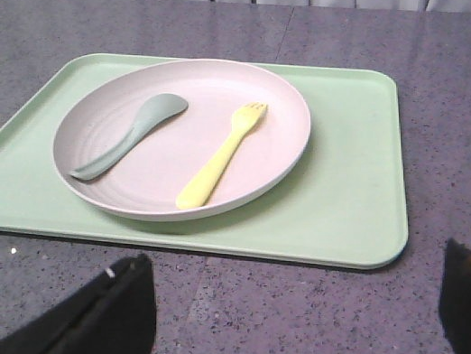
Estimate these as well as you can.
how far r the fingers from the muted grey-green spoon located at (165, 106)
Approximately 358 mm.
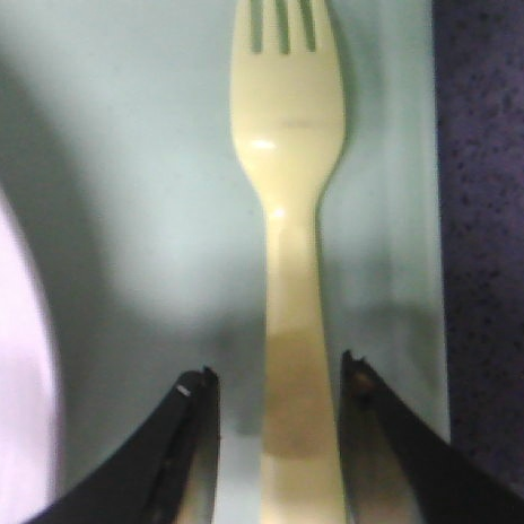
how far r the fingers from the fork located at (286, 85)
Approximately 74 mm.
